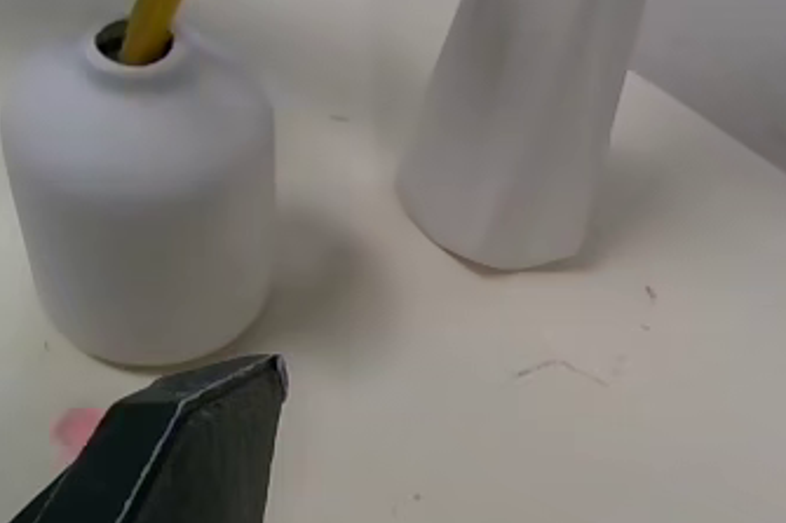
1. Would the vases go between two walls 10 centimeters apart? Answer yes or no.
Yes.
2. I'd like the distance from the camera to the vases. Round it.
23 centimeters.
